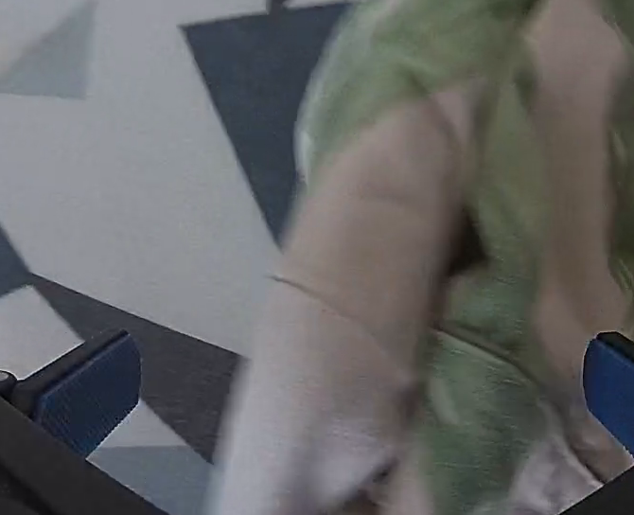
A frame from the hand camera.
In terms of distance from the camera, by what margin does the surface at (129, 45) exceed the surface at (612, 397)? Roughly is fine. about 0.14 m
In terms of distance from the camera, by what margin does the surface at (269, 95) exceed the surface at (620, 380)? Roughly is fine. about 0.13 m
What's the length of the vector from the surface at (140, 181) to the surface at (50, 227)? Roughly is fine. about 0.04 m
